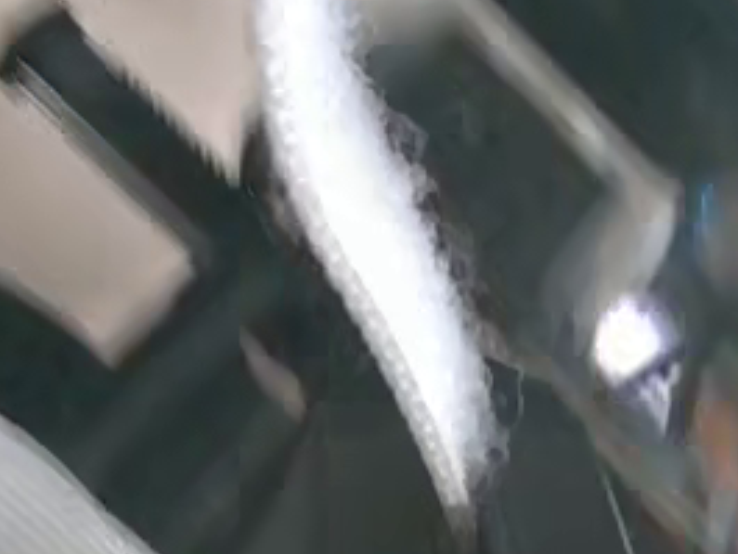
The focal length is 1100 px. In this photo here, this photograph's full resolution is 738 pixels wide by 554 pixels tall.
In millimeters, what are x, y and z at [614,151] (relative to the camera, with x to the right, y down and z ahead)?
(29, -15, 134)

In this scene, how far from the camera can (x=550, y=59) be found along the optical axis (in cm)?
12.9

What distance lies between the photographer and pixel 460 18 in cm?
12.9

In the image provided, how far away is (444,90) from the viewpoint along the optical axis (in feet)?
0.442

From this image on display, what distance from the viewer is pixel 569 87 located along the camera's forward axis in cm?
13.0

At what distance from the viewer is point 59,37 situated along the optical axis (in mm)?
163

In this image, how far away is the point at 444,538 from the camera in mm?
65

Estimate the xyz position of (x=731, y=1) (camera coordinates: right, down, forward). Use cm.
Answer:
(3.6, -2.7, 11.2)

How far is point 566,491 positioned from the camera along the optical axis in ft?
0.220

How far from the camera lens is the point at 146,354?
141 millimetres

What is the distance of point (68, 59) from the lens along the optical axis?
0.533 feet
